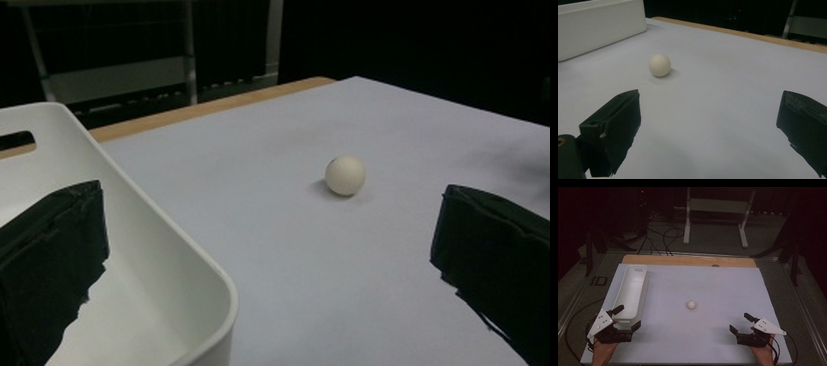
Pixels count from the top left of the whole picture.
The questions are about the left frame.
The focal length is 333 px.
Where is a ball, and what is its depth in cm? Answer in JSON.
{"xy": [345, 176], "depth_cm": 32.3}
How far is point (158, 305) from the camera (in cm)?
21.4
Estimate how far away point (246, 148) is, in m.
0.43
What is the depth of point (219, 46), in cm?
232.5
